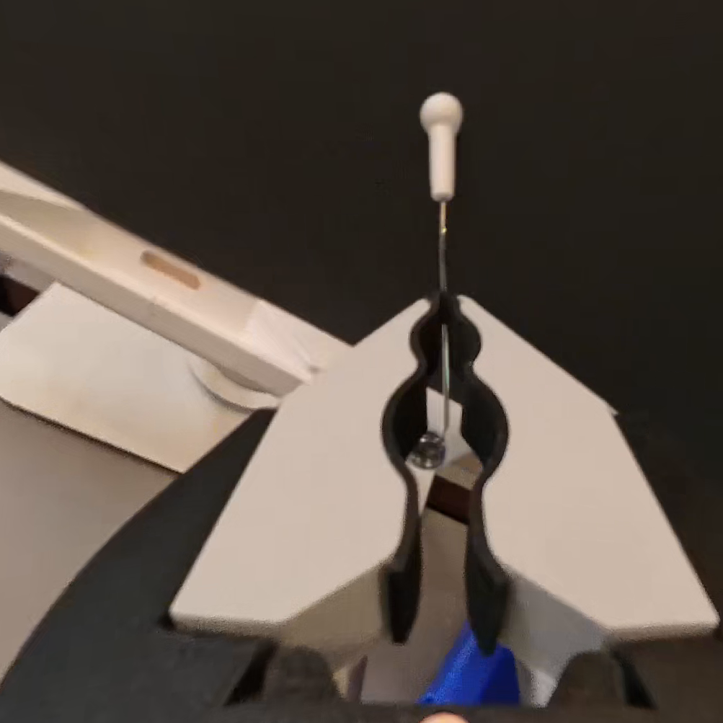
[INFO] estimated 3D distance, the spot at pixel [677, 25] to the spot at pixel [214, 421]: 26.0 cm.
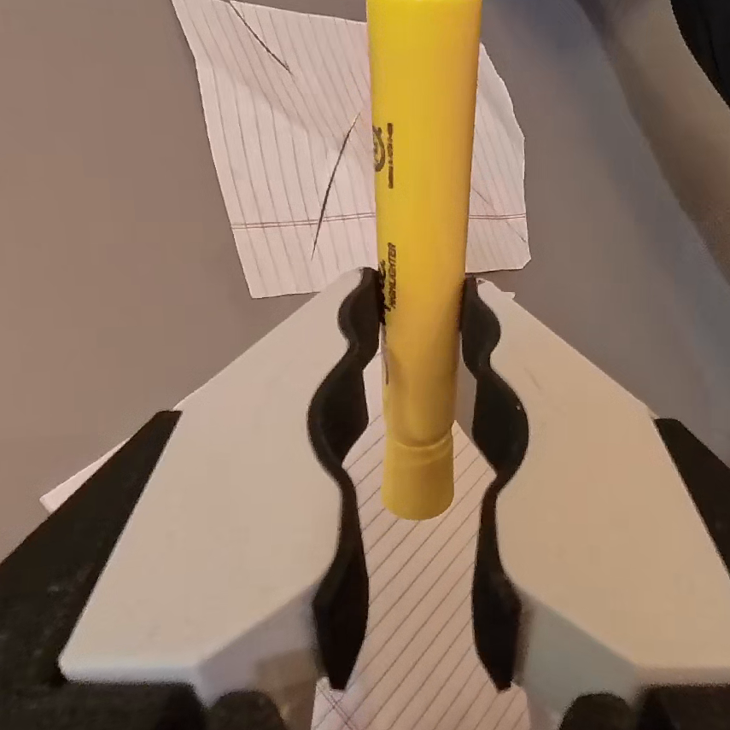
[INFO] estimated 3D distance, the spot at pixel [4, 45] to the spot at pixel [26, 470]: 13.7 cm.
